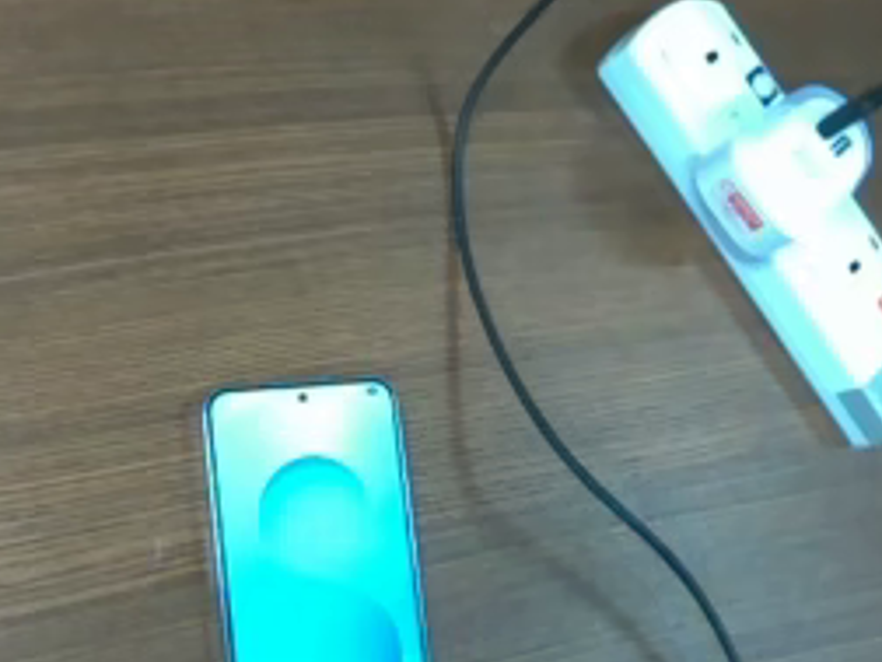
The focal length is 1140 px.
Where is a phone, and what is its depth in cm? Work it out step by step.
Pixel: (320, 600)
Edges: (221, 612), (419, 588)
Size in the image = sqrt((419 - 221)^2 + (612 - 588)^2) = 199 px
True size ≈ 7.0 cm
Depth = focal length * true size / size in the image = 1140 * 7.0 / 199 = 40.1 cm
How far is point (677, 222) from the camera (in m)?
0.484
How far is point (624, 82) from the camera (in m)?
0.474
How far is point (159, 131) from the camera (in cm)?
40.8
